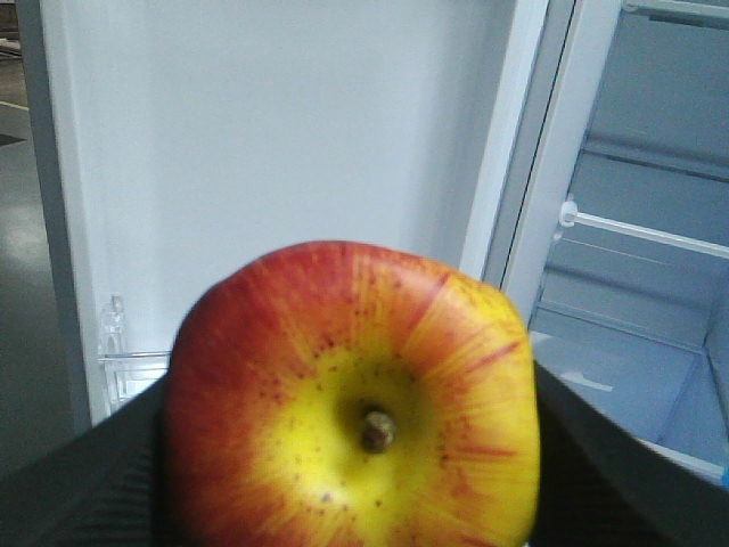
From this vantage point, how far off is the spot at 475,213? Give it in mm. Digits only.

437

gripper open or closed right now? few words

Closed on an apple

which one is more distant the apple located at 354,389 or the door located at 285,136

door

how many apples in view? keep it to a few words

One apple

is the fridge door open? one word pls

Yes

